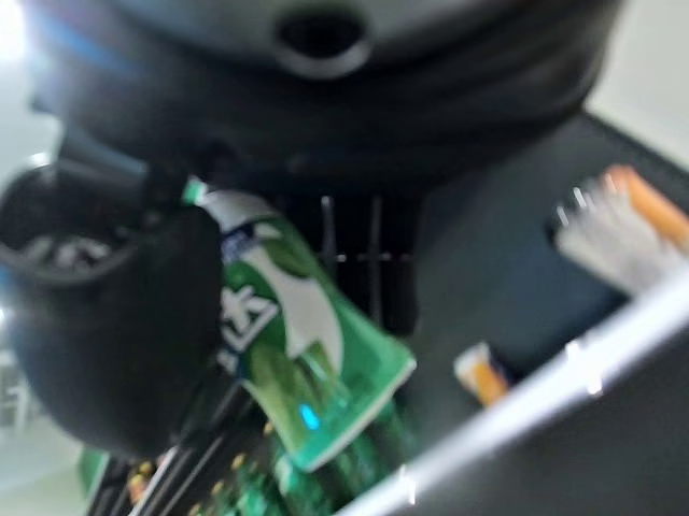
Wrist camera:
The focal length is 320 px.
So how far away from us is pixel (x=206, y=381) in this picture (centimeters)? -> 8.7 centimeters
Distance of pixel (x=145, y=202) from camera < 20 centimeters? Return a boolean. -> True
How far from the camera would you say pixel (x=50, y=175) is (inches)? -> 2.8 inches
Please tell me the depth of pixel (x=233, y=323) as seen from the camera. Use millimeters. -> 88 millimeters
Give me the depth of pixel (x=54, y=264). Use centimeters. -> 6.4 centimeters
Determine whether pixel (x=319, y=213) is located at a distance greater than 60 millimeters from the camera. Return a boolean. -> True
